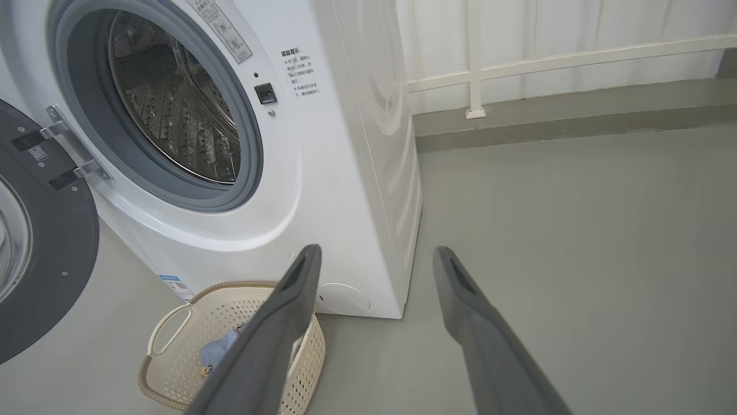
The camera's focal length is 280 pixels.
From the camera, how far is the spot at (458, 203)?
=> 79.3cm or so.
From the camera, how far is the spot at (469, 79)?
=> 96.3cm or so.
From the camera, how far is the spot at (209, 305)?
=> 56.5cm or so.
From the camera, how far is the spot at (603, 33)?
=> 81.7cm or so.
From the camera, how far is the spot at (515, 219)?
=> 69.2cm or so.
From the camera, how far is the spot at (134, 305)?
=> 77.5cm or so.
